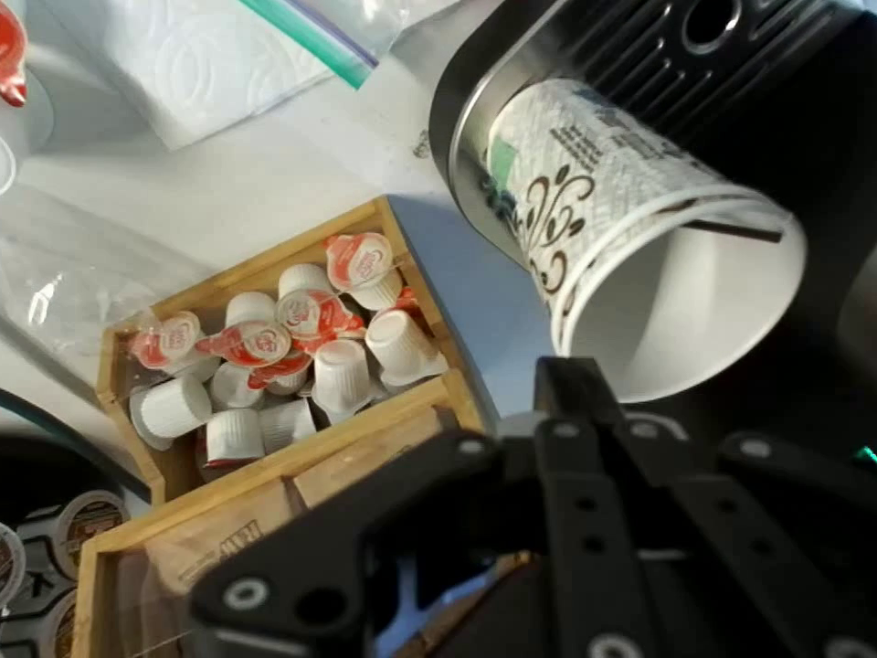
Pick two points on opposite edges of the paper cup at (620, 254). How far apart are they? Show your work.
Actual span ≈ 12.4 cm
Edges: (492, 174), (759, 340)
Span in pixels = sqrt((759 - 492)^2 + (340 - 174)^2) = 314 px
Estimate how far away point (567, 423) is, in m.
0.13
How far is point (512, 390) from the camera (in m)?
0.50
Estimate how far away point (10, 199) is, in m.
0.30
